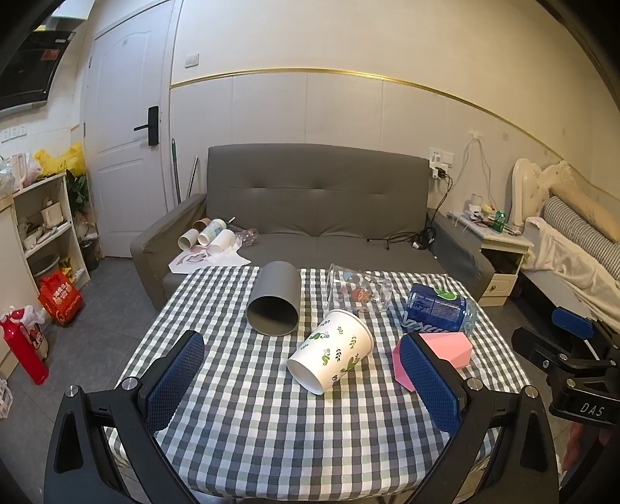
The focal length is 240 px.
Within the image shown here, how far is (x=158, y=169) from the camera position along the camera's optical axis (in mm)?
1189

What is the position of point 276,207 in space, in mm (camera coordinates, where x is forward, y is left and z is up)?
(1139, 120, 283)

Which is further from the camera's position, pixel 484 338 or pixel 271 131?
pixel 271 131

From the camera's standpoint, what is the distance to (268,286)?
30.6 cm

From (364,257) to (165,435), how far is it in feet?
3.054

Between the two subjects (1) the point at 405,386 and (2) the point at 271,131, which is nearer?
(1) the point at 405,386

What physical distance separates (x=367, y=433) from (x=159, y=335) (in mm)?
301

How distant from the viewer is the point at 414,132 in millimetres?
1029

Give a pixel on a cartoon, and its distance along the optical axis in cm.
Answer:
[359, 290], 41.5 cm

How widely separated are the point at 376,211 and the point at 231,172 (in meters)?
0.750

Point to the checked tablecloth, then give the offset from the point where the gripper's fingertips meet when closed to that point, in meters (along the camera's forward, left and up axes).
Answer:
(271, 427), offset (0.070, 0.029, -0.129)

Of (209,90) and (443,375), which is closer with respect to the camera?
(443,375)

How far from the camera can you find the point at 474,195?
1.108 m

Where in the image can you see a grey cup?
(275, 297)

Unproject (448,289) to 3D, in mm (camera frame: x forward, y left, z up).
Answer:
(429, -309, -50)

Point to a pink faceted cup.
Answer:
[438,351]

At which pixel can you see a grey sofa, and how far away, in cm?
[313,217], 114.5 cm

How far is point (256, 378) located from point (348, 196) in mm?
1012

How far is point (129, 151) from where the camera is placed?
1.122m

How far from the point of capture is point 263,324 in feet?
1.084

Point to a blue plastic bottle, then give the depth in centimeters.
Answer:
[438,308], 28.9 centimeters

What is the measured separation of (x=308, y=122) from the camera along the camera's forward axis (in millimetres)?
1053

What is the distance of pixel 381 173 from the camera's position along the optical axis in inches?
41.79
